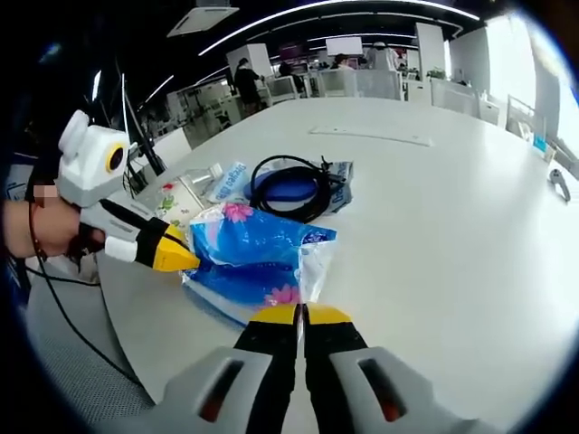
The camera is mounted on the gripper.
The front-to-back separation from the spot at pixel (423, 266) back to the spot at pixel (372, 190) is 94 mm.
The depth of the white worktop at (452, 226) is 175 mm.
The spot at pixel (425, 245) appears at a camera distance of 169 mm.
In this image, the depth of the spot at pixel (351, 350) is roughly 61 mm.
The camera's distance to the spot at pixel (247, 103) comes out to 3057 mm.
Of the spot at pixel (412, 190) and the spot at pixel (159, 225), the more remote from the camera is the spot at pixel (412, 190).
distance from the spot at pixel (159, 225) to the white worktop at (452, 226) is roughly 327 mm
